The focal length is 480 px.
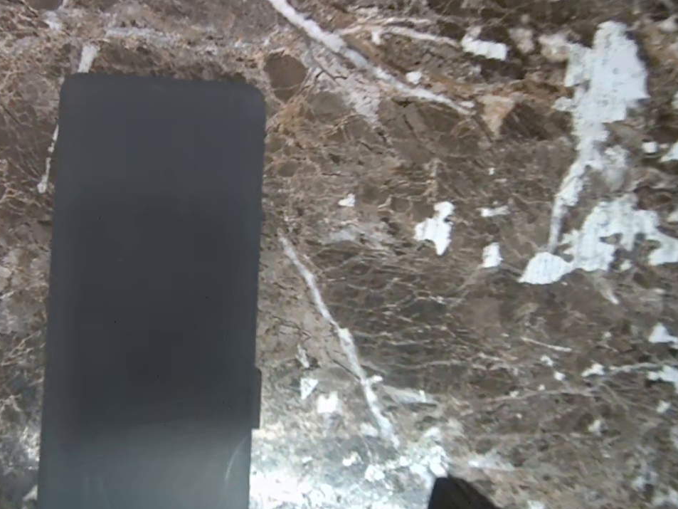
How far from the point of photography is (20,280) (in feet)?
0.496

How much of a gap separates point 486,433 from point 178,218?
0.143 meters

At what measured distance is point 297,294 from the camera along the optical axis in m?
0.185

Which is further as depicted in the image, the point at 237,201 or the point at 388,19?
the point at 388,19

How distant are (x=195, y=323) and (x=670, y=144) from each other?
7.94 inches

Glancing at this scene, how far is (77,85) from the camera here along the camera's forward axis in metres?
0.133

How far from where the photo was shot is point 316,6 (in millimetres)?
187

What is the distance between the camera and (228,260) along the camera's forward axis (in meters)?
0.150

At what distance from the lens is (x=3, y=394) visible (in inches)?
5.89

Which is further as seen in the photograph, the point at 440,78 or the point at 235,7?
the point at 440,78

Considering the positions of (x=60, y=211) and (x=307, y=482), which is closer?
(x=60, y=211)

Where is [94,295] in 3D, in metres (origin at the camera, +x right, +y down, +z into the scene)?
(-0.076, 0.012, 0.136)

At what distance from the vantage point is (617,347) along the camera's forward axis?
0.744 ft

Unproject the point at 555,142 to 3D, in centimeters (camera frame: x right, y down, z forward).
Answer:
(8.0, -4.2, 21.8)

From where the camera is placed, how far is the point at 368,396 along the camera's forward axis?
0.194 meters

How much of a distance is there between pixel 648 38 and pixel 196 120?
0.188 metres

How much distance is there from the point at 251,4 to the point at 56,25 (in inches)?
2.94
